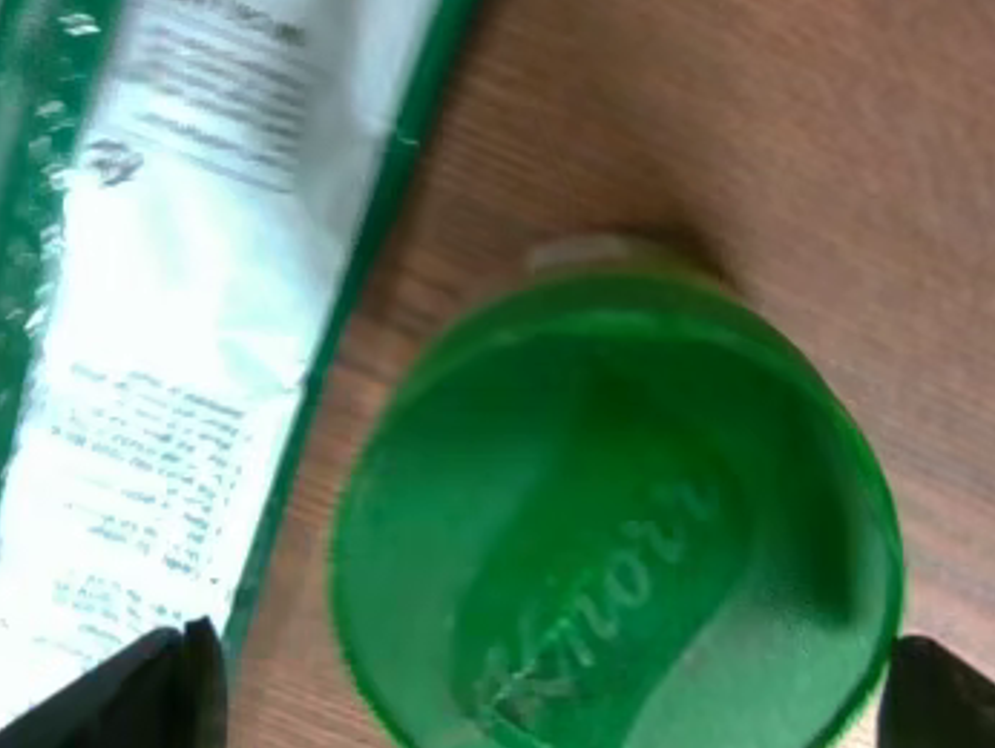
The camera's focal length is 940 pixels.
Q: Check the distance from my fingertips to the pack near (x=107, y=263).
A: 4.6 in
